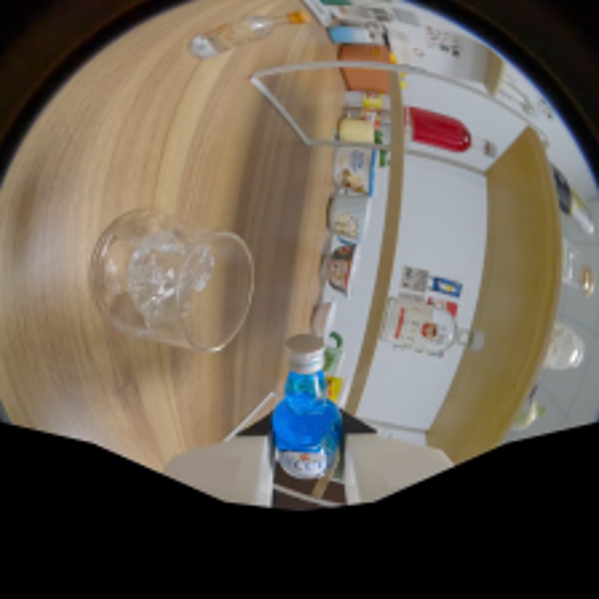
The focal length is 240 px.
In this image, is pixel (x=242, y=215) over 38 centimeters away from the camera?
No
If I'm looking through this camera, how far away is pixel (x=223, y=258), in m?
I'd say 0.136 meters.
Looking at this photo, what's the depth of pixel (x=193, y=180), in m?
Around 0.160 meters.
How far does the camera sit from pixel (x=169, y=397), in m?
I'd say 0.182 meters.
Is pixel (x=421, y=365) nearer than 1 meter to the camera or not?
No
